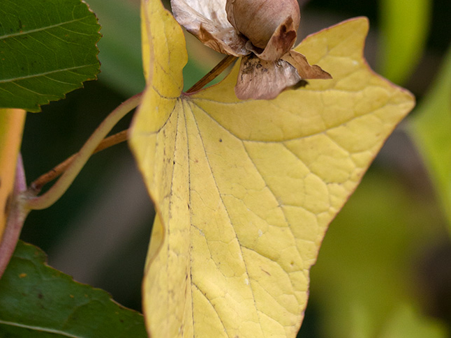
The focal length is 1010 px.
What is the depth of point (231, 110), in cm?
14.6
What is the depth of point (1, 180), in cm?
15.4
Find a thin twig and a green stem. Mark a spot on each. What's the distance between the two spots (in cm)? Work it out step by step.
Thin twig: at (72, 157), depth ≈ 14.4 cm
Green stem: at (79, 158), depth ≈ 14.2 cm
Offset in the image plane ≈ 0.1 cm
Depth offset = 14.4 − 14.2 = 0.2 cm
Straight-line distance = √(offset in the image plane² + depth offset²) = √(0.1² + 0.2²) = 0.2 cm
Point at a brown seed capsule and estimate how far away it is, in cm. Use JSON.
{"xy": [262, 7], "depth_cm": 13.6}
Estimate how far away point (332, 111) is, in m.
0.15
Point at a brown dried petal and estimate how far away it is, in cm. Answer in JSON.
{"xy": [202, 8], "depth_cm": 14.6}
